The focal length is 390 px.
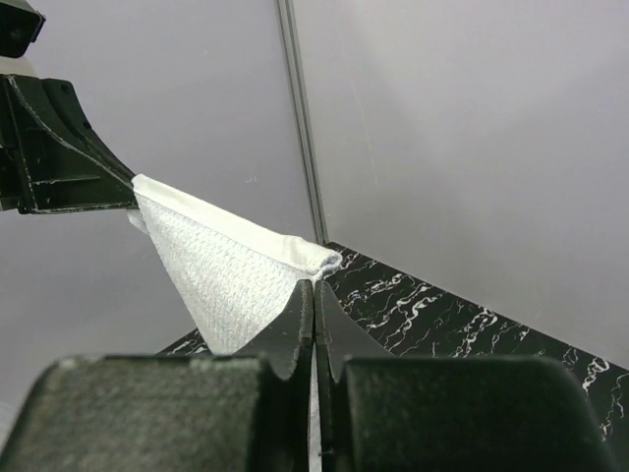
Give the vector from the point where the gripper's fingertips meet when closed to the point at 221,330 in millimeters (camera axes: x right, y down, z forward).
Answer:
(-51, 30, 60)

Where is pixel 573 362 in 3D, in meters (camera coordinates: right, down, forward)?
(0.478, 0.229, 0.714)

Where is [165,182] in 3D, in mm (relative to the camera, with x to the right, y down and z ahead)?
(-334, -126, 839)

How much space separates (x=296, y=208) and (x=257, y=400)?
1078 millimetres

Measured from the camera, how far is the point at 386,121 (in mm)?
826

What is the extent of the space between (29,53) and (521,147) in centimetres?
83.1

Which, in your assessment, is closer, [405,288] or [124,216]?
[124,216]

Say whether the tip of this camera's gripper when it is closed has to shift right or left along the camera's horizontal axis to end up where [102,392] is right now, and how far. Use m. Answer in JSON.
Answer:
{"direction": "left", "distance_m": 0.016}

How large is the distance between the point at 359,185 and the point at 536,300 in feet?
1.56

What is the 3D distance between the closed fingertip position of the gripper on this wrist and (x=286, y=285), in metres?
0.02

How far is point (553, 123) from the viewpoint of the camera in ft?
1.94

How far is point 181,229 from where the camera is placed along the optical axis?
0.715 feet

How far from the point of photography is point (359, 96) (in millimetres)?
852

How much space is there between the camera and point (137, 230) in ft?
2.72

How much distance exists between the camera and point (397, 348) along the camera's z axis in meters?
0.81

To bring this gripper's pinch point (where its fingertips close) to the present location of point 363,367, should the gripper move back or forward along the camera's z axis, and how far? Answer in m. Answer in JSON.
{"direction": "back", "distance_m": 0.115}

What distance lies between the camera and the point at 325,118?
0.96m

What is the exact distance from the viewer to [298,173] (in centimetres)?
107.4

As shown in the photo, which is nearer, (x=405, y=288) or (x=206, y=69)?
(x=206, y=69)

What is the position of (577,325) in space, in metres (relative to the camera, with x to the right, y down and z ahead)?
(0.491, 0.162, 0.721)

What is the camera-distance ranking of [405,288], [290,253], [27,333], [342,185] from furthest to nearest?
[342,185]
[405,288]
[27,333]
[290,253]

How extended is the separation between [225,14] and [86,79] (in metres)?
0.31

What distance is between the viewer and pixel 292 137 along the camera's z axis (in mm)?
1020

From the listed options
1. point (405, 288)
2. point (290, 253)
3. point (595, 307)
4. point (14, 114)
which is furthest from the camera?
point (405, 288)

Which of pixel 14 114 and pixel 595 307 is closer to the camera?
pixel 14 114

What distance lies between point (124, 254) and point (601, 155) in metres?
0.89

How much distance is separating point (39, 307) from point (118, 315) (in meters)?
0.15
